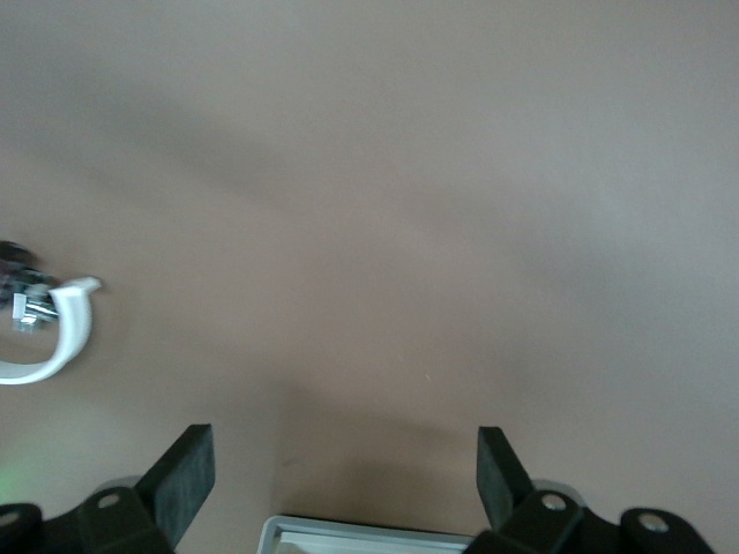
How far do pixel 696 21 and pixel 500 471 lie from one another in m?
0.37

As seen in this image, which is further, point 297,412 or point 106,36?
point 297,412

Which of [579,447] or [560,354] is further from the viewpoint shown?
[579,447]

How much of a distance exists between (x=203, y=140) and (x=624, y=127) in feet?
1.10

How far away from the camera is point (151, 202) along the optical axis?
37.9cm

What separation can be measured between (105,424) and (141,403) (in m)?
0.05

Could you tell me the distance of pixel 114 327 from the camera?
42.6cm

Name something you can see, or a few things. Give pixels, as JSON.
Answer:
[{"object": "white ring", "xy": [52, 341]}]

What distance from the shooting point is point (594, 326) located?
0.42m

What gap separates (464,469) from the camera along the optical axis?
1.601 ft

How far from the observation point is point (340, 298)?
41.1 centimetres

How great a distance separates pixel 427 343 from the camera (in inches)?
16.83

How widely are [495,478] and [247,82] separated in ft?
1.08

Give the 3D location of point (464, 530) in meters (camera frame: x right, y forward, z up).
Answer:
(0.108, 0.525, -0.293)

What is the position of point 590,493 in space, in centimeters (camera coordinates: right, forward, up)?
(24.5, 50.0, -23.8)

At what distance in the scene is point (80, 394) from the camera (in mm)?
457

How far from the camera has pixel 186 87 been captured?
0.34 metres

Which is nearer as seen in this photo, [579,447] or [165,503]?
[165,503]
